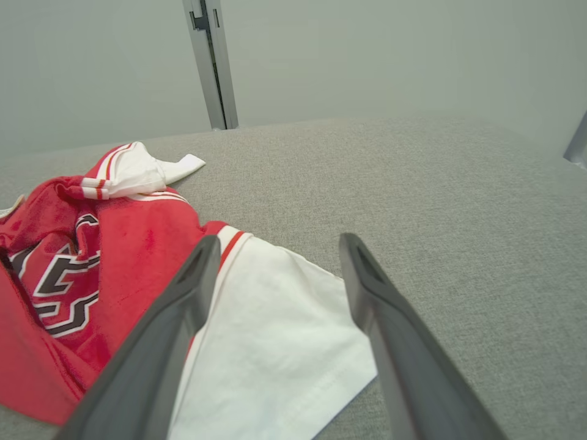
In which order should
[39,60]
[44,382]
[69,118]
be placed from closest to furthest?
[44,382]
[39,60]
[69,118]

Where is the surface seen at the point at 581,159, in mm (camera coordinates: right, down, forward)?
(826, -173, 900)

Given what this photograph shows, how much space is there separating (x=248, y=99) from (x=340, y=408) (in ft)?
2.412

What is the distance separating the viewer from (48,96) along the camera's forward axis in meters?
0.681

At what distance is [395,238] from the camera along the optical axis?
0.803 feet

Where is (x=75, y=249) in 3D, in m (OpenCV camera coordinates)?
(-0.154, 0.021, 0.200)

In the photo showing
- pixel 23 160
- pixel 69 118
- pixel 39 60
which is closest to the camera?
pixel 23 160

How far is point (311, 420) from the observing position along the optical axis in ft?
0.503

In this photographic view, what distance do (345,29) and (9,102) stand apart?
2.753ft

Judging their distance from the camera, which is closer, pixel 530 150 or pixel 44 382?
pixel 44 382

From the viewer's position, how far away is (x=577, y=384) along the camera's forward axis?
167 mm

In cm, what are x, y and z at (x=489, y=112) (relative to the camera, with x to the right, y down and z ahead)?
(52.9, -29.2, 84.7)

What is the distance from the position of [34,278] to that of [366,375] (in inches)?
8.02

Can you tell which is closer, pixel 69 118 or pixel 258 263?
pixel 258 263

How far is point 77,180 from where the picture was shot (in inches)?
8.25

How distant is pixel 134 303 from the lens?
0.165 metres

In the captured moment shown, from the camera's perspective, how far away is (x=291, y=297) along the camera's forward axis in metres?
0.195

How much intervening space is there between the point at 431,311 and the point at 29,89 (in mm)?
946

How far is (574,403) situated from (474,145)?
0.936ft

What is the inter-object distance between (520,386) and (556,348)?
36 millimetres

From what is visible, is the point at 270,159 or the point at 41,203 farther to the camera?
the point at 270,159

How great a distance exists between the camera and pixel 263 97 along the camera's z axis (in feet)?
2.484

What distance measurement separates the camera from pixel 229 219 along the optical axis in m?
0.265
